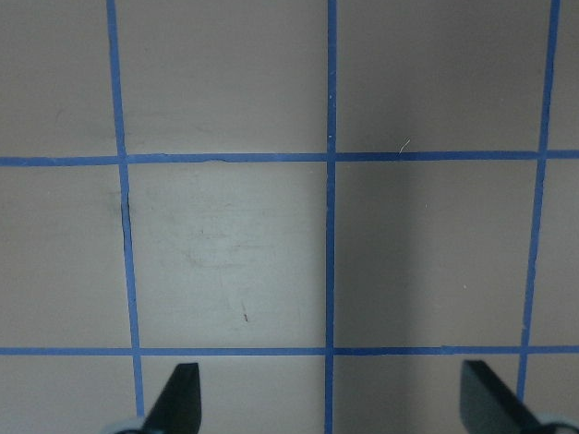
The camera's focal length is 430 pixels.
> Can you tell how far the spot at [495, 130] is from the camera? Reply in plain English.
Maybe 48.0 cm.
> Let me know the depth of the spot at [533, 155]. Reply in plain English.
48.3 cm.
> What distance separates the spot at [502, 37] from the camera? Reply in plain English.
Around 46.3 cm.
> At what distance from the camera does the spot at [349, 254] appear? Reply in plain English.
It's 50.9 cm away.
